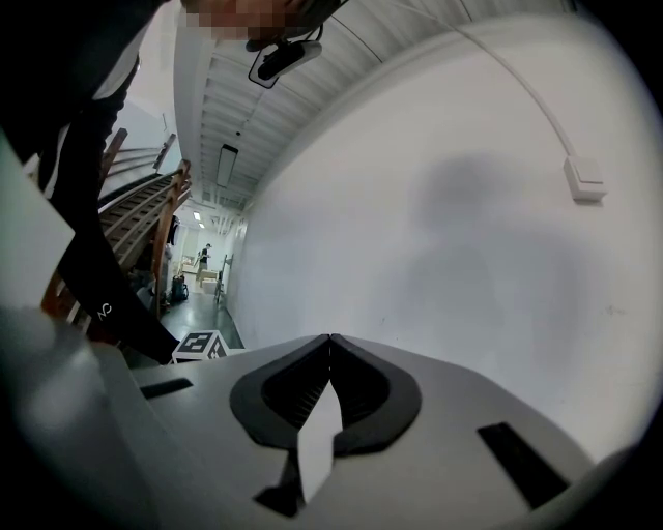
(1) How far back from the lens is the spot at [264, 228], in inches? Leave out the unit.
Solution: 62.1
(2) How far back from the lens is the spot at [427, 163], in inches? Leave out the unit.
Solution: 15.4
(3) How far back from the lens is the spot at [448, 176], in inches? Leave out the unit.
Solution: 13.5
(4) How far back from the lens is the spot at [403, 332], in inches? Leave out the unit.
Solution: 15.2
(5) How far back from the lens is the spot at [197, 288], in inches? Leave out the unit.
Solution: 141.8
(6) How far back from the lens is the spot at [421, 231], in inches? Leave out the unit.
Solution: 15.6
